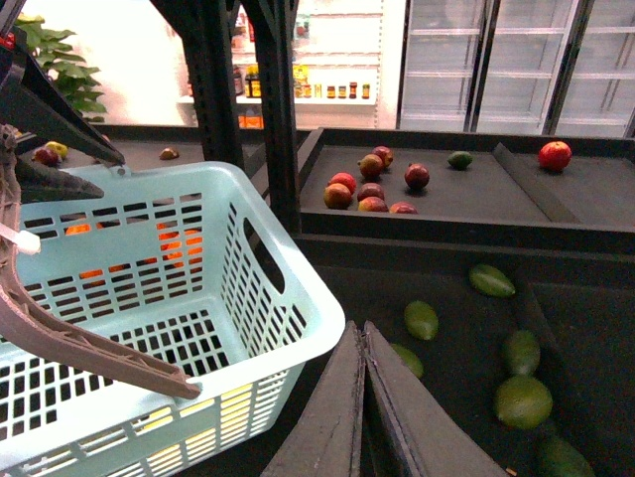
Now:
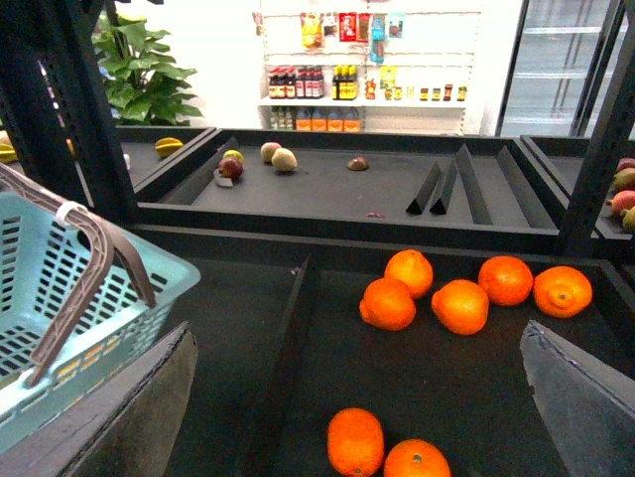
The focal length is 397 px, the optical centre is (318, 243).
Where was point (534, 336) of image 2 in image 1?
on the gripper
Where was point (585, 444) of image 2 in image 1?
on the gripper
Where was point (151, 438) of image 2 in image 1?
on the gripper
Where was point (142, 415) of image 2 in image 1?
on the gripper
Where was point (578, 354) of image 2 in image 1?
on the gripper
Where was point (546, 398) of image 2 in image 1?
on the gripper
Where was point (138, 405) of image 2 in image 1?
on the gripper
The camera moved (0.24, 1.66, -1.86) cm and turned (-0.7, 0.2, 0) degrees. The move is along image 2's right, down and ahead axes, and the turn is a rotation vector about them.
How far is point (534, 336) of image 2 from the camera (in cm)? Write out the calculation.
Match in image 1: it moves with the camera, so can't triangulate
Estimated depth ≈ 9.4 cm
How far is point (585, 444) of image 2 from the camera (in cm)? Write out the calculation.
Match in image 1: it moves with the camera, so can't triangulate
Estimated depth ≈ 7.9 cm
